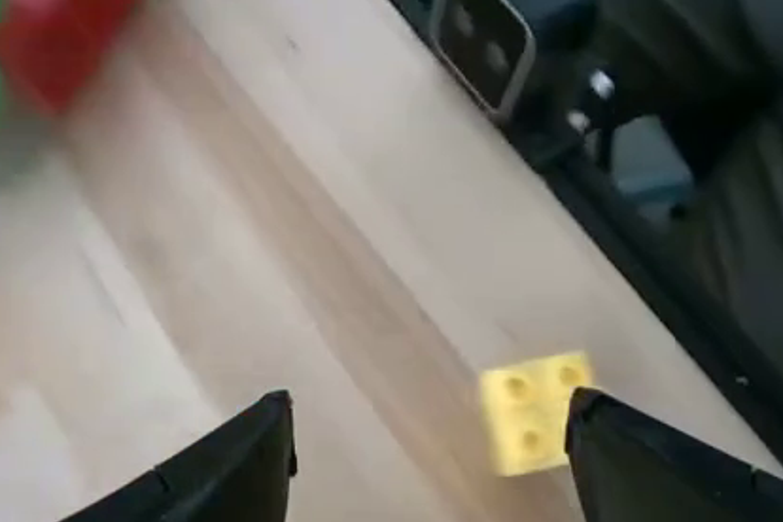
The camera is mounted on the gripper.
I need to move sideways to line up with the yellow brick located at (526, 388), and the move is 3.6 centimeters right.
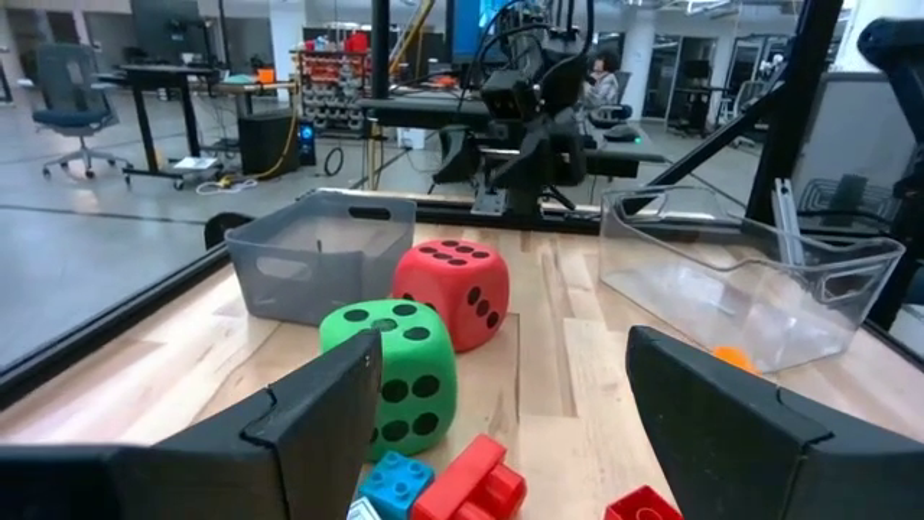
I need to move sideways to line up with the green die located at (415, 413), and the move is 4.2 centimeters left.
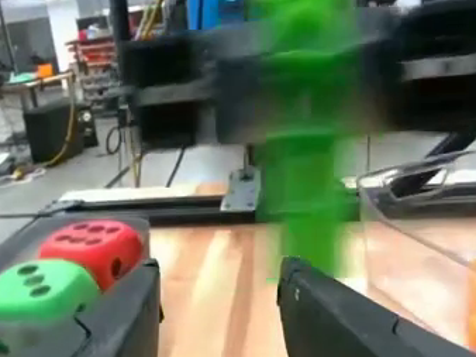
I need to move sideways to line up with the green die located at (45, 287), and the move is 11.6 centimeters left.
